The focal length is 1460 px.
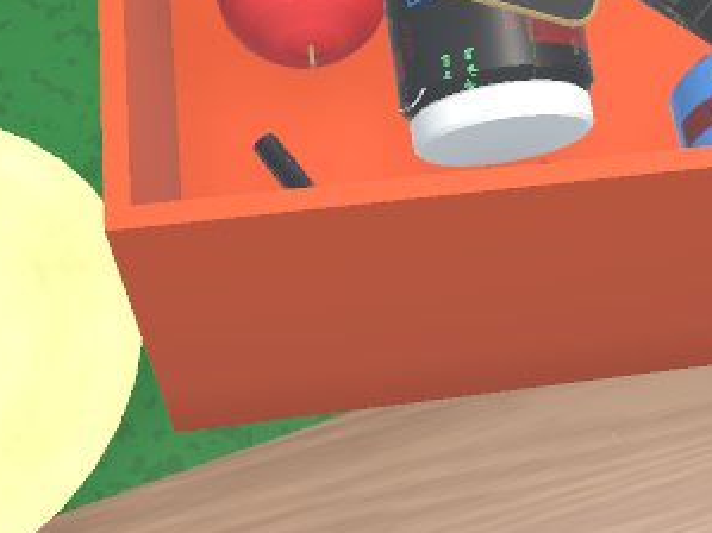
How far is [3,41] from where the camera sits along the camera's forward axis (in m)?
0.71

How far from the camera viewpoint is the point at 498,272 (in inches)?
20.41

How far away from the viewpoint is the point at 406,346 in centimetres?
56.5

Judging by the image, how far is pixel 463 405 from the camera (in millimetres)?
615

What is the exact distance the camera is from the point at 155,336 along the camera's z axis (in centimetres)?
53.2

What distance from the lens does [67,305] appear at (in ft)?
2.07

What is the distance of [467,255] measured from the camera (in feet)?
1.66

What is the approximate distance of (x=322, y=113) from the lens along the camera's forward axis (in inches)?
26.82

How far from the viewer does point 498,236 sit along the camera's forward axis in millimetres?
495
